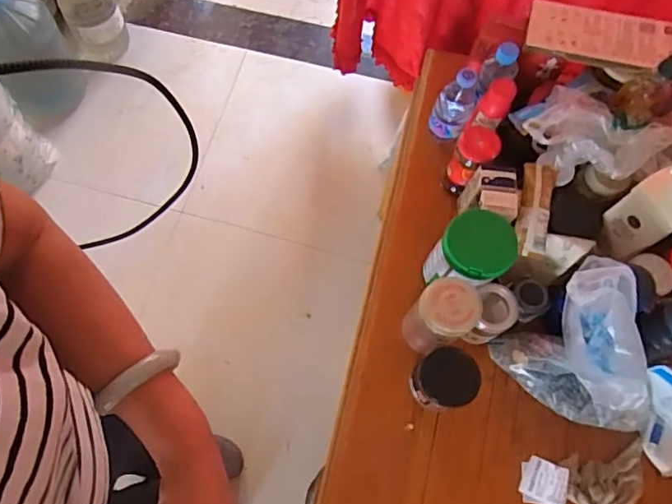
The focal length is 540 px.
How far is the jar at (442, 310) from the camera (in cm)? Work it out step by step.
Edge pixels: (405, 316), (481, 315)
True size ≈ 11.4 cm
Size in the image = √((481 - 405)² + (316 - 315)²) = 76 px
Distance from the camera = focal length · true size / size in the image = 540 · 11.4 / 76 = 81.0 cm
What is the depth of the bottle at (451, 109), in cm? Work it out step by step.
Edge pixels: (473, 69), (437, 140)
True size ≈ 14.2 cm
Size in the image = √((473 - 437)² + (140 - 69)²) = 80 px
Distance from the camera = focal length · true size / size in the image = 540 · 14.2 / 80 = 95.8 cm
